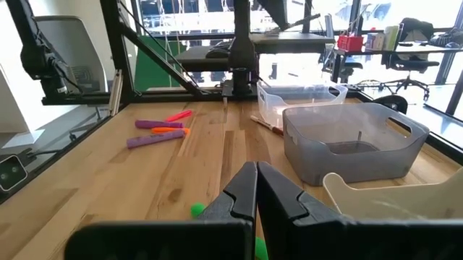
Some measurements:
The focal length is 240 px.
Left or right: where is the purple marker at [145, 140] relative to the jaws?
a. left
b. right
a. left
At what distance from the camera does the purple marker at [145, 140] appear?
a. 48.8 cm
b. 78.0 cm
a. 48.8 cm
